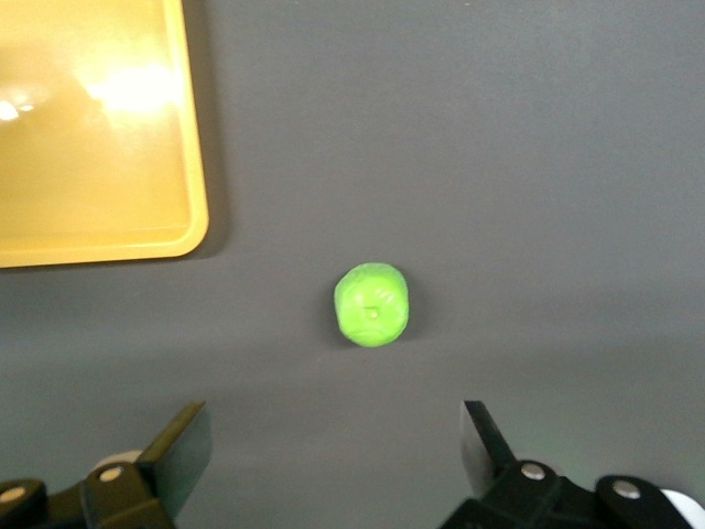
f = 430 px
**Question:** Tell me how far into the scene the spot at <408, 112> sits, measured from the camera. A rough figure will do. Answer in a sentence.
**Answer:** I'd estimate 398 millimetres.

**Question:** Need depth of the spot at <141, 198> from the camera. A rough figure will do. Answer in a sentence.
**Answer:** The camera is 407 millimetres from the spot at <141, 198>.

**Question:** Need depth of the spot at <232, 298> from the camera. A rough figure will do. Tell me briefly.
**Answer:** Depth: 430 millimetres.

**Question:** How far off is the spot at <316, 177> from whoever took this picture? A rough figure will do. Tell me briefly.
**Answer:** Depth: 409 millimetres.

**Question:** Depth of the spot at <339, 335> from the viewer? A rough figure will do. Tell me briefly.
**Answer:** Estimated at 440 millimetres.

